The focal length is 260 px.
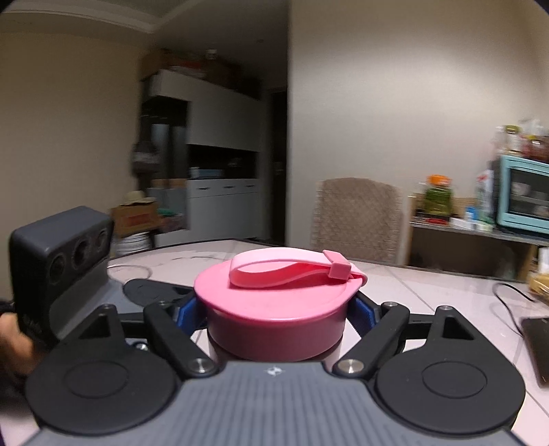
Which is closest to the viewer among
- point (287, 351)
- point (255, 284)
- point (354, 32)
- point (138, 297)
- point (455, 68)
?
point (287, 351)

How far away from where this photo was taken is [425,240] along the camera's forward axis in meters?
1.061

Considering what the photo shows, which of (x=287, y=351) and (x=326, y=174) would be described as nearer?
(x=287, y=351)

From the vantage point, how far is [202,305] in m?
0.119

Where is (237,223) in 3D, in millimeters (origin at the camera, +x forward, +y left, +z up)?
(2971, 446, 90)

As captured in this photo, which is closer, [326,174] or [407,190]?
[407,190]

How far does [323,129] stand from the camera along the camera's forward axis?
136.8 cm

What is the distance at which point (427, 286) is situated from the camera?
44.0cm

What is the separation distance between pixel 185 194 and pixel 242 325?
2.412 metres

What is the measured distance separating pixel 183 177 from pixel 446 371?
256.8 cm

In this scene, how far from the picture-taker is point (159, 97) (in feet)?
6.278

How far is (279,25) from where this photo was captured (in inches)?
66.89

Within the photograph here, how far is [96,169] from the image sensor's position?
71.27 inches

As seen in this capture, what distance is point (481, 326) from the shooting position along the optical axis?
0.277 metres

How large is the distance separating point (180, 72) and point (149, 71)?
313 millimetres

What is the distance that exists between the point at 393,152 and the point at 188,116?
6.259 ft

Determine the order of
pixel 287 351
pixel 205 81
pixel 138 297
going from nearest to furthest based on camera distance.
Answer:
pixel 287 351 < pixel 138 297 < pixel 205 81

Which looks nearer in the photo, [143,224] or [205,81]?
[143,224]

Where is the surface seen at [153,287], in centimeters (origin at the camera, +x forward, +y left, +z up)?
(18.7, 9.9, -4.6)

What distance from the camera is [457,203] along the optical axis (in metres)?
1.027

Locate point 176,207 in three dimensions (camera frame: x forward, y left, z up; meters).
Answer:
(2.417, 0.991, 0.237)

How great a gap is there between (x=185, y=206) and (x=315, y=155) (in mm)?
1448

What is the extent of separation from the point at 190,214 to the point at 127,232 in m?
0.675
